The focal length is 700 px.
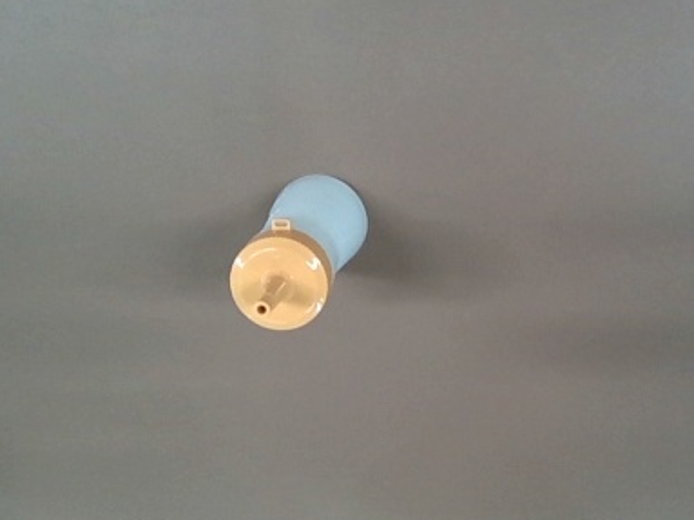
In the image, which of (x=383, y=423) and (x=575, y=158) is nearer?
(x=575, y=158)

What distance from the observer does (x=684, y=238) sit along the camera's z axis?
19.94 inches

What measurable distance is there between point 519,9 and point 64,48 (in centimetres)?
31.9

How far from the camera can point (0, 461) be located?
621 mm

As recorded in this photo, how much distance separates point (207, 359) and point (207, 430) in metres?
0.064

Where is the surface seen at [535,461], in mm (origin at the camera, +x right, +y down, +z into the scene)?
(158, 169, 570)

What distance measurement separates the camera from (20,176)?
1.803ft

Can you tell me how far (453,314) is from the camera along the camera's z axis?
543 millimetres

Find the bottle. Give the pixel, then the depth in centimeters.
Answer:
(298, 254), 37.5 centimeters

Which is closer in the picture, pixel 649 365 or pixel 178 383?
pixel 649 365

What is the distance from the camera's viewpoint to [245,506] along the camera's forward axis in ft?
2.002

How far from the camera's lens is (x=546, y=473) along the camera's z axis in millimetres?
573

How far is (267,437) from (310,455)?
0.129ft

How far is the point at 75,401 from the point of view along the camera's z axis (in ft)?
1.963

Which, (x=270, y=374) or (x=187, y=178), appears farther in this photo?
(x=270, y=374)

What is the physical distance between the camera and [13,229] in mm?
562

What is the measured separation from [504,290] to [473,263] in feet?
0.107

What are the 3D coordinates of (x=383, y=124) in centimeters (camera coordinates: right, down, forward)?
(2.7, -9.7, 50.9)
